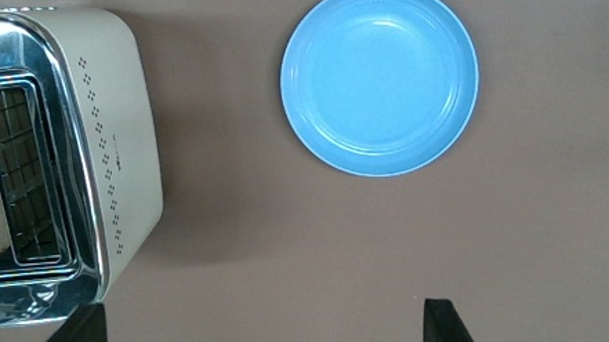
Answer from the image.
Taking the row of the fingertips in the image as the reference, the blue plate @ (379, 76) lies above it.
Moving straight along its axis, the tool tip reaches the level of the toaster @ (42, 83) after 22.8 cm.
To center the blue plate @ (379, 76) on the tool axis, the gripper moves 8.8 cm right and 6.2 cm up.
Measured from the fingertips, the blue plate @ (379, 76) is 40.9 cm away.
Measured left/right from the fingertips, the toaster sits 17.9 cm left.
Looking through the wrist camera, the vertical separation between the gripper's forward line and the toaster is 6.1 cm up.
